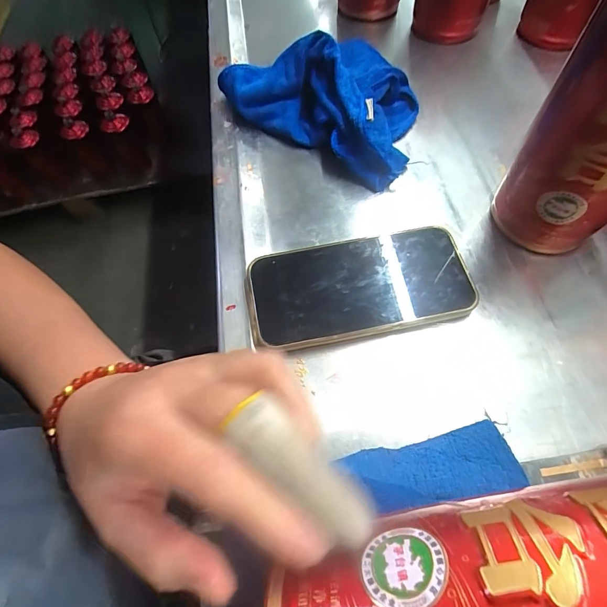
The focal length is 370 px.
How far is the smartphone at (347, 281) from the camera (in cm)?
27.5
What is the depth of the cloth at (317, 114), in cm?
35.8
